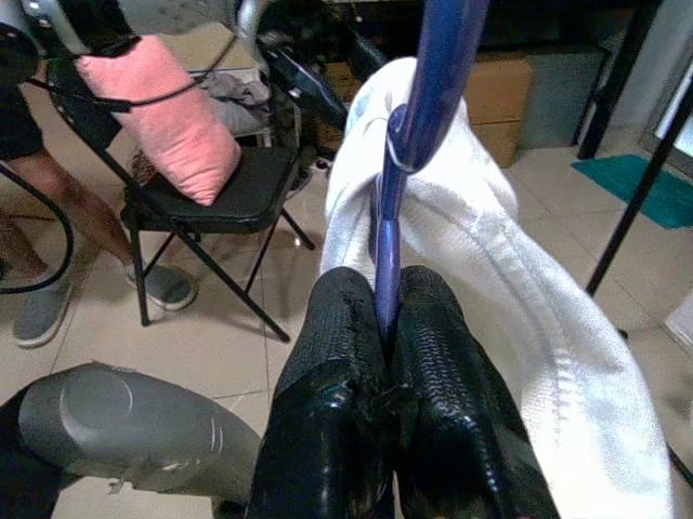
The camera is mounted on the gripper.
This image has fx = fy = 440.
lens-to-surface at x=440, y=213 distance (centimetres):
11.1
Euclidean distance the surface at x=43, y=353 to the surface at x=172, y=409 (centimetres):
102.7
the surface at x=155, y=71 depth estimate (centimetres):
88.0
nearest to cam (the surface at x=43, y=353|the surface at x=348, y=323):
surface at x=348, y=323
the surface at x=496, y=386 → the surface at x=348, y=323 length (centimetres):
2.4
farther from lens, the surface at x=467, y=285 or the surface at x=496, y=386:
surface at x=467, y=285
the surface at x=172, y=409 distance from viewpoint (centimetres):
38.9
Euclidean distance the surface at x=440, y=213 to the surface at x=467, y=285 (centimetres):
2.2
